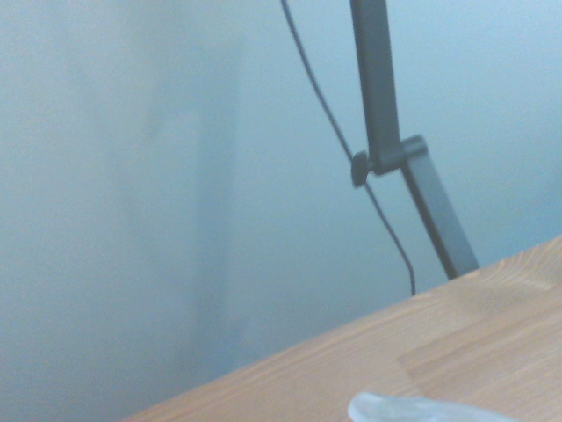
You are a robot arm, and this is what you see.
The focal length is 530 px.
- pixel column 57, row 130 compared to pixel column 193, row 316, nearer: Pixel column 57, row 130
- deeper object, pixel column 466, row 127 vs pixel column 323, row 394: Pixel column 466, row 127
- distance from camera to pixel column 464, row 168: 75.4 cm
